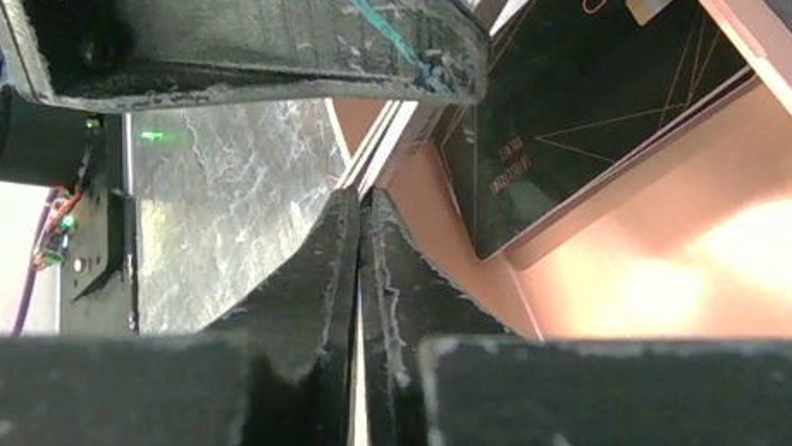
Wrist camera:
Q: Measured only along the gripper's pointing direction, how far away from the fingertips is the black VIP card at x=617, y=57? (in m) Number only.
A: 0.040
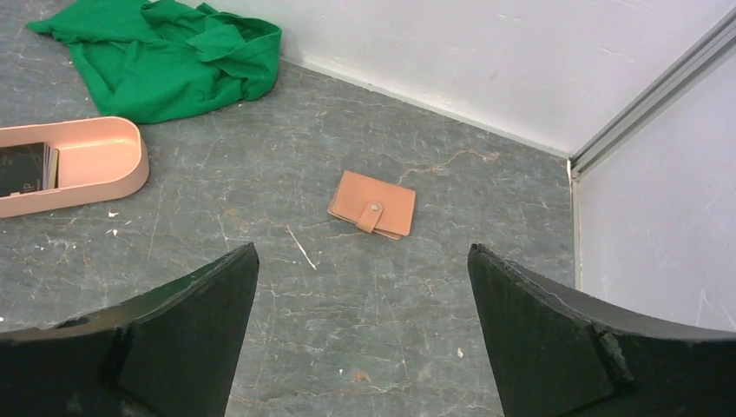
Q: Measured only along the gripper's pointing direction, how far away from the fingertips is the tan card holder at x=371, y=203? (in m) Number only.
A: 0.240
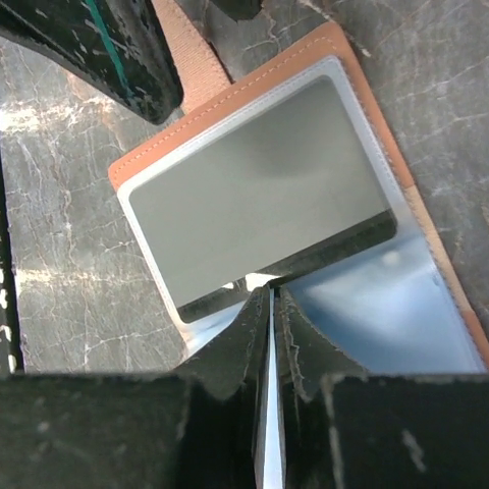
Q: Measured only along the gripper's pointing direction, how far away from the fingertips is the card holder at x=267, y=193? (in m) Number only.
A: 0.029
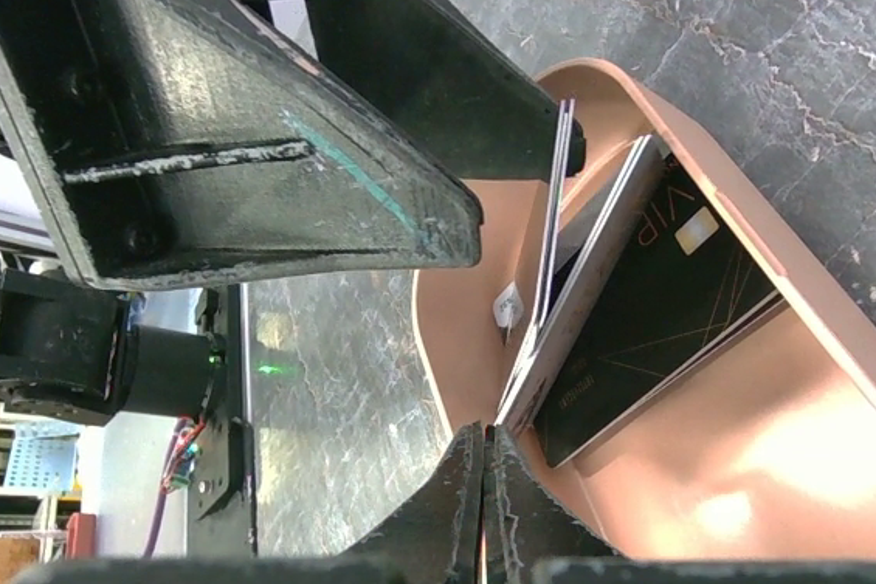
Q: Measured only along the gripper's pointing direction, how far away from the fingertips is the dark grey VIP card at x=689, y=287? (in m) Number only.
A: 0.042
